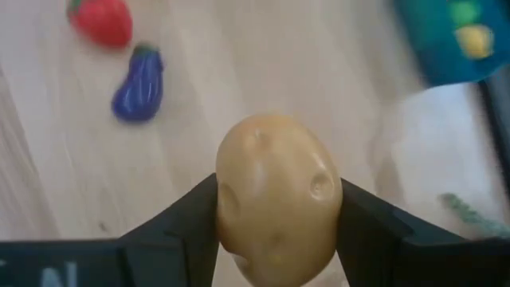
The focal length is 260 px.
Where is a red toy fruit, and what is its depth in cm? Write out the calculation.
Pixel: (100, 17)
Edge pixels: (72, 23), (131, 23)
Size in pixels = 131 - 72 = 59 px
Real size ≈ 4.6 cm
Distance from the camera = focal length × real size / size in pixels = 260 × 4.6 / 59 = 20.3 cm
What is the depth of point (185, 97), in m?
0.252
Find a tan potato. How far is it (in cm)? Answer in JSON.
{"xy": [280, 187], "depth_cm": 7.4}
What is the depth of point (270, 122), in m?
0.088
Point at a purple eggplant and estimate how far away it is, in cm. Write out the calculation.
Pixel: (139, 95)
Edge pixels: (128, 121), (158, 52)
Size in pixels = √((158 - 128)² + (121 - 52)²) = 75 px
Real size ≈ 6.5 cm
Distance from the camera = focal length × real size / size in pixels = 260 × 6.5 / 75 = 22.5 cm
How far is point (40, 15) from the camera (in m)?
0.213
